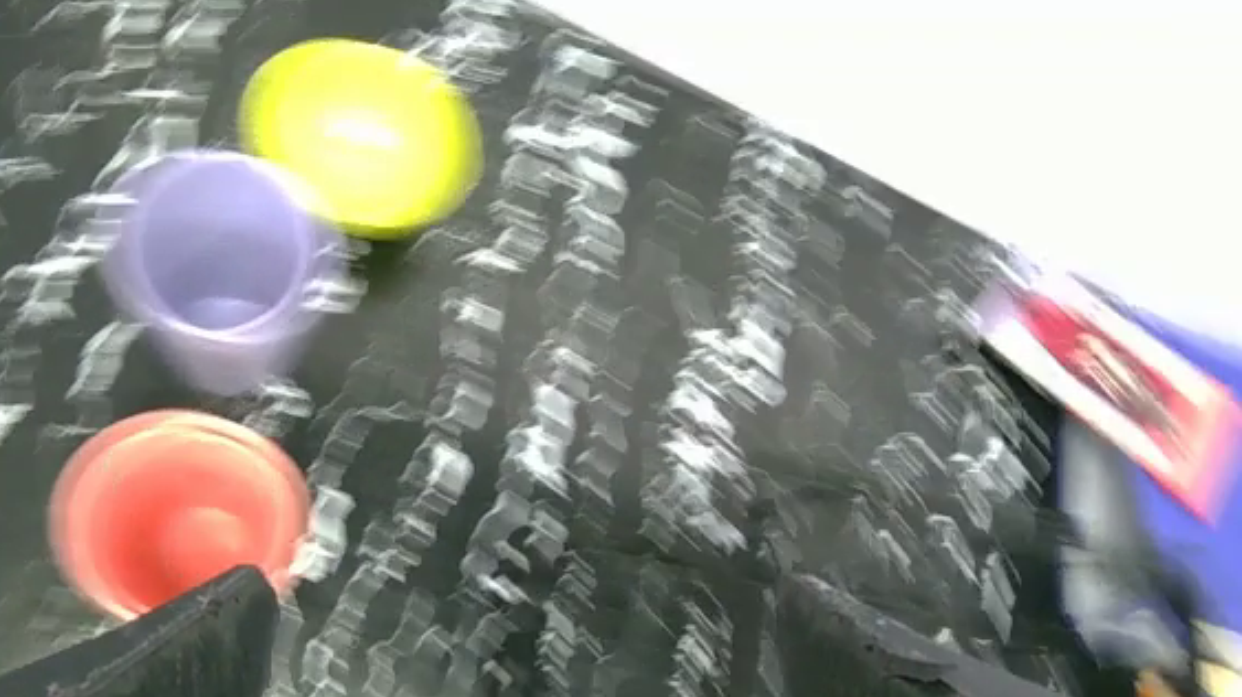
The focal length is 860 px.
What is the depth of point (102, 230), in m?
0.476
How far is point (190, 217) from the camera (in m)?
0.403
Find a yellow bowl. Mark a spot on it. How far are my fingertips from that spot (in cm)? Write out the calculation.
Where the fingertips would meet: at (528, 592), depth ~ 14.9 cm
Yellow bowl: at (362, 120), depth ~ 50.6 cm
Ahead = object depth - fingertip depth = 50.6 - 14.9 = 35.7 cm
Right of the fingertips ~ -10.2 cm
Down from the fingertips ~ -23.2 cm
Straight-line distance = sqrt(ahead**2 + right**2 + down**2) = sqrt(35.7**2 + (-10.2)**2 + (-23.2)**2) = 43.8 cm
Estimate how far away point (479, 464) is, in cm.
51.6
